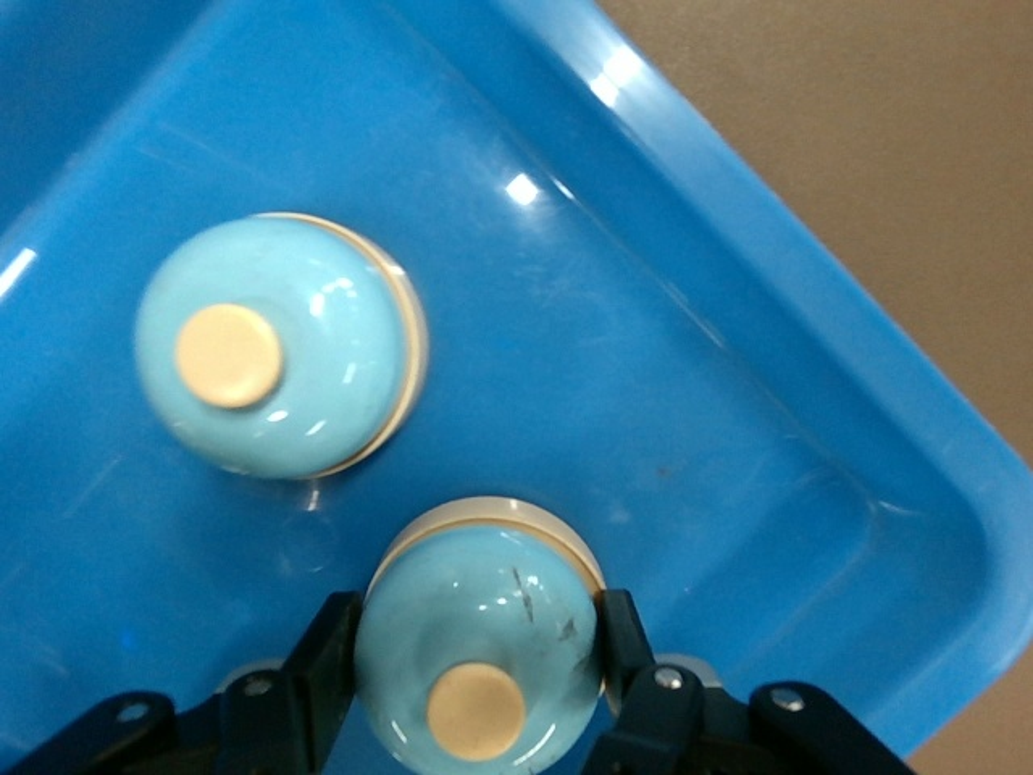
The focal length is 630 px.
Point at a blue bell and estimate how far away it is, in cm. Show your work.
Pixel: (478, 646)
Endpoints: (357, 635), (596, 635)
Size in pixels = 596 − 357 = 239 px
True size ≈ 5.1 cm
Depth = focal length × true size ÷ size in pixels = 630 × 5.1 ÷ 239 = 13.4 cm
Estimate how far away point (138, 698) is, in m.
0.105
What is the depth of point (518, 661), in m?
0.127
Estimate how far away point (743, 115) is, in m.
0.157
